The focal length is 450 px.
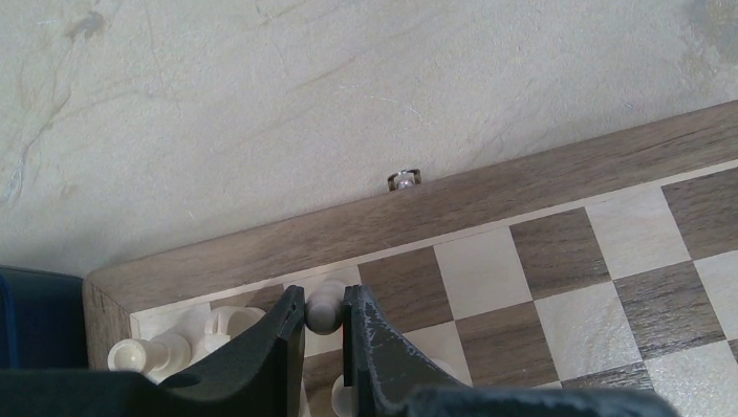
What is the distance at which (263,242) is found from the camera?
0.182m

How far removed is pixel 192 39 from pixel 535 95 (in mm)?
177

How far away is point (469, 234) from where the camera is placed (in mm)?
178

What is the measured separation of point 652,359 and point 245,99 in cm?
20.8

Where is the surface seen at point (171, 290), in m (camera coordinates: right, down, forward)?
(-0.080, 0.033, 0.179)

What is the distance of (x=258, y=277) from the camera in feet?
0.586

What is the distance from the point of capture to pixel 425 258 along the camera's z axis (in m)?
0.177

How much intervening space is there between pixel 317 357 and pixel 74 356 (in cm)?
9.7

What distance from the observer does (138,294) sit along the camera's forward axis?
7.08 inches

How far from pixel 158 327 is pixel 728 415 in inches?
8.31

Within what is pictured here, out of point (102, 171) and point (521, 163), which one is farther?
point (102, 171)

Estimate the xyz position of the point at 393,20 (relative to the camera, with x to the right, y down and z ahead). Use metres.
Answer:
(0.012, -0.096, 0.232)

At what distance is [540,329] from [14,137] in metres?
0.270

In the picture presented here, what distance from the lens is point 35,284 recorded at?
0.556 feet

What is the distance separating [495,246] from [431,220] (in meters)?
0.027

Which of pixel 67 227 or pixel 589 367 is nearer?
pixel 589 367

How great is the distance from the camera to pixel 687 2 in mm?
224

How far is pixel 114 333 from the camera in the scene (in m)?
0.176

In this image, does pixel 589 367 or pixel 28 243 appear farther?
pixel 28 243

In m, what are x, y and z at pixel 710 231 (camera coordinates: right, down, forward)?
(0.129, 0.009, 0.173)

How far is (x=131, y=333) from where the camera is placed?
176 mm
